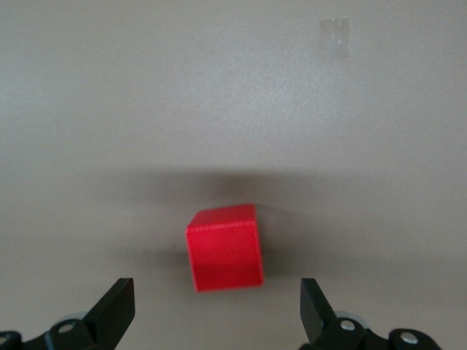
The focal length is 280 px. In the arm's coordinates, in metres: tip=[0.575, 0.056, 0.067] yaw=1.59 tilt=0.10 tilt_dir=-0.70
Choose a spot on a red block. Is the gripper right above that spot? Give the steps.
Red block: pixel (225, 248)
Spot straight below the gripper: (222, 264)
Offset right in the image ≈ 0.001 m
Offset up in the image ≈ 0.012 m
Image right, in the arm's axes = (cos(yaw), sin(yaw)) = (cos(1.59), sin(1.59)) = (-0.019, 1.000)
Image up, in the arm's axes = (-sin(yaw), cos(yaw)) = (-1.000, -0.019)
Move = offset right × image right + offset up × image up = 0.001 × (-0.019, 1.000) + 0.012 × (-1.000, -0.019) = (-0.012, 0.001) m
New position = tip + move = (0.575, 0.056) + (-0.012, 0.001) = (0.563, 0.057) m
Length of the move = √((-0.012)² + 0.001²) = 0.012 m
Lined up (within 0.02 m)? 0.012 < 0.02, so yes
